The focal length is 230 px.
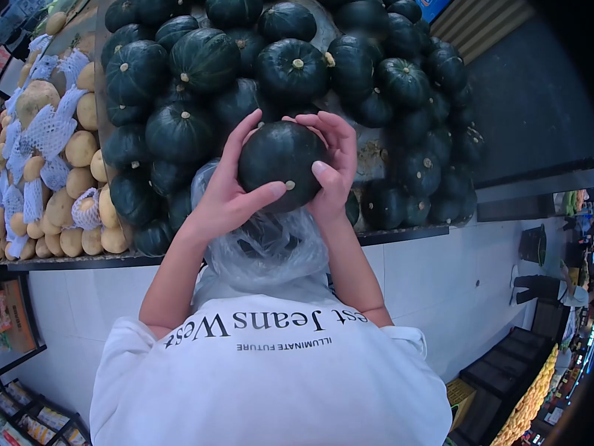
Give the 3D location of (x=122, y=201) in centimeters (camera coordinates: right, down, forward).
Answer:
(-25.6, -3.7, 26.5)

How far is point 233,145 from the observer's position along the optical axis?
213mm

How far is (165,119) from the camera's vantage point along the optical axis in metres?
0.22

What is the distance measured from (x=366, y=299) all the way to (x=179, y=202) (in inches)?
12.24

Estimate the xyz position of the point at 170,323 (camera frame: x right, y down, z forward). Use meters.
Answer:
(-0.170, 0.138, 0.256)

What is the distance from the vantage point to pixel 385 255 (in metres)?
1.49

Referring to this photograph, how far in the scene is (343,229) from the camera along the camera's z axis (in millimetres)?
283

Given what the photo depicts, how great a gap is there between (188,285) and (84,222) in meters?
0.24

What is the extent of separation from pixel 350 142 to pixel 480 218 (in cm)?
241.9

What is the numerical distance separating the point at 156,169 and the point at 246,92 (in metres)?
0.17

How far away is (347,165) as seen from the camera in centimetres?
23.8

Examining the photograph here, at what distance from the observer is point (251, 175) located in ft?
0.72

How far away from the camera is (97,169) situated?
0.27 m

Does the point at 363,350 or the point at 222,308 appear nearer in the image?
the point at 363,350

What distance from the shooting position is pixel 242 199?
8.68 inches

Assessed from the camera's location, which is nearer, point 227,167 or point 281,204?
point 227,167

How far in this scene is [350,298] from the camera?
1.079 ft

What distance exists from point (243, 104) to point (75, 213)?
13.58 inches

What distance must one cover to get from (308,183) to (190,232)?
139 mm

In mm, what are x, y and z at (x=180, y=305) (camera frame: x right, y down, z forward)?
(-161, 116, 274)
